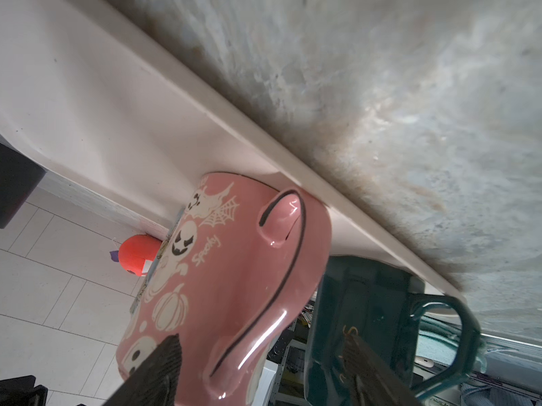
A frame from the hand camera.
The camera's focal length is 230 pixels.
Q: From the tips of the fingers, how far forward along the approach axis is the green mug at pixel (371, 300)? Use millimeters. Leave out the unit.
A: 65
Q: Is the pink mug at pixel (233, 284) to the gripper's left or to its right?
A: left
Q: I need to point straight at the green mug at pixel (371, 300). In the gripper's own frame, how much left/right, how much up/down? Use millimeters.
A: right by 81; down by 43
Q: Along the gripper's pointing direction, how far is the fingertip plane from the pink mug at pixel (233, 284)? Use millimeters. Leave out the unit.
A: 30
